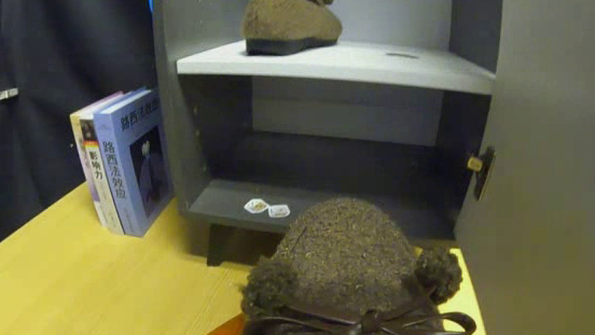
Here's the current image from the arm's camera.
(1) Measured from the camera, is the wooden counter at (67, 301) farther than the point at (238, 155)?
Solution: no
(2) closest to cam between the point at (134, 19) and the point at (0, 296)? Tell me briefly.
Solution: Going with the point at (0, 296).
(3) How far from the camera would you say the point at (249, 141) is? Answer in a sentence.
Solution: The depth is 61 centimeters.
